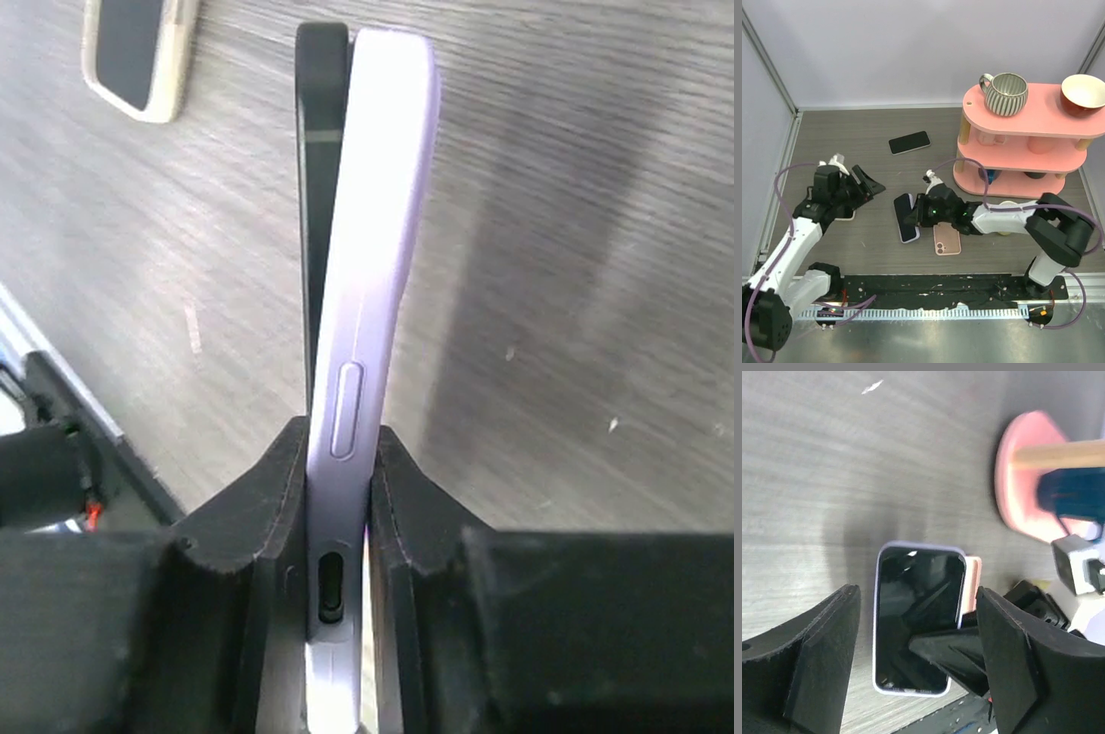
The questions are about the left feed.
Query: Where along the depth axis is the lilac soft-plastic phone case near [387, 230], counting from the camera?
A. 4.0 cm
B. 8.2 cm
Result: B
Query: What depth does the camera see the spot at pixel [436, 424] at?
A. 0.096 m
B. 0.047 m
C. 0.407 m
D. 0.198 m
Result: D
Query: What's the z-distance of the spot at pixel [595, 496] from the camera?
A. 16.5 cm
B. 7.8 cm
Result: A
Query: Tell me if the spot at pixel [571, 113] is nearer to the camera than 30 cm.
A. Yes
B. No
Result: A
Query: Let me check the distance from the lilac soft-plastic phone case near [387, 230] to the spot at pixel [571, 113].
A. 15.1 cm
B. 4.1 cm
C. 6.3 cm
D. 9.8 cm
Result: D
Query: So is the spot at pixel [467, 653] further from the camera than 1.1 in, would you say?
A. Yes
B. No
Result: A
